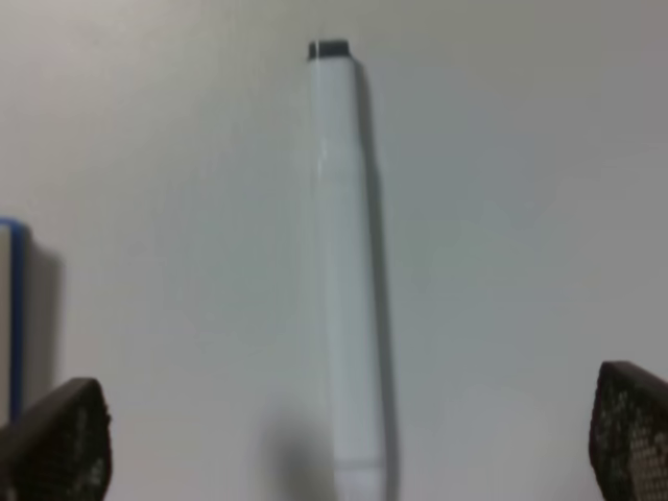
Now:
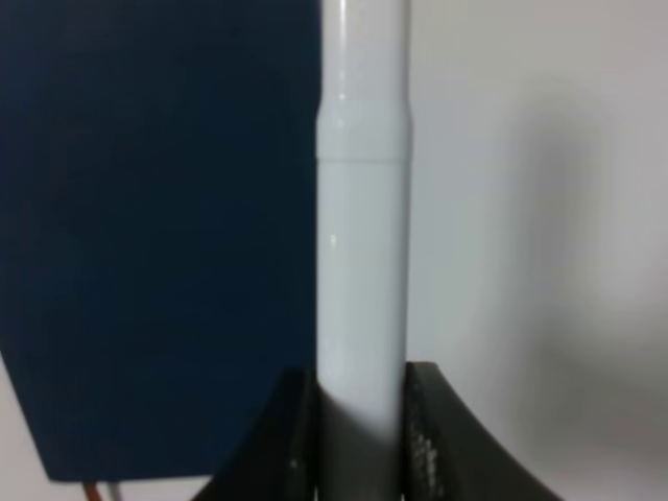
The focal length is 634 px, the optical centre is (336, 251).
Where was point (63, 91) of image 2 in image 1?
out of view
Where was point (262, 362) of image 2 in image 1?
out of view
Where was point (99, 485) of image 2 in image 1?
out of view
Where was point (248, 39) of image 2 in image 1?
out of view
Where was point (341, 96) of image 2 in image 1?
moved
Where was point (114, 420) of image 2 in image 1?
out of view
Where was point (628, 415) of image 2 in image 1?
out of view
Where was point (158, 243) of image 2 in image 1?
out of view
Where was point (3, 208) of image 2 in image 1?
out of view
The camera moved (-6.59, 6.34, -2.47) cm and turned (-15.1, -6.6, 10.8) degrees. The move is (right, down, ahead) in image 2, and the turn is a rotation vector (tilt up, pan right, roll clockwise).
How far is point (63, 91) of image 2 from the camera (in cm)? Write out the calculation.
Match in image 1: out of view, so can't triangulate
Depth ≈ 22.0 cm
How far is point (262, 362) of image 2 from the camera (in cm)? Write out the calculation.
Match in image 1: out of view, so can't triangulate
Depth ≈ 25.2 cm
